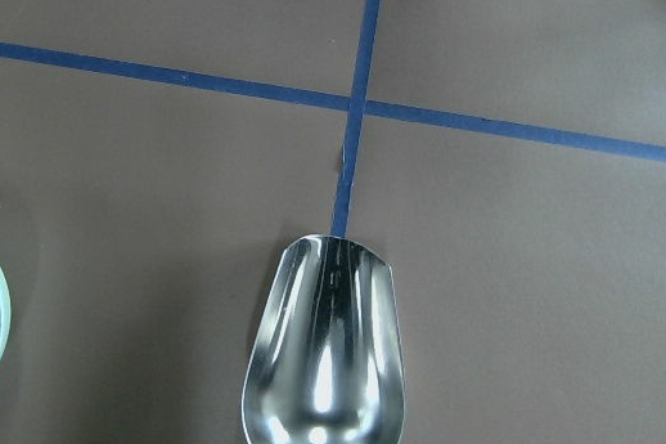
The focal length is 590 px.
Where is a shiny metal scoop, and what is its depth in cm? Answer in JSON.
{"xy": [322, 404], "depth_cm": 35.9}
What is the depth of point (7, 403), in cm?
38.3
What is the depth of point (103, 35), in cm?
40.5
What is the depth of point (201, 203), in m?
0.40
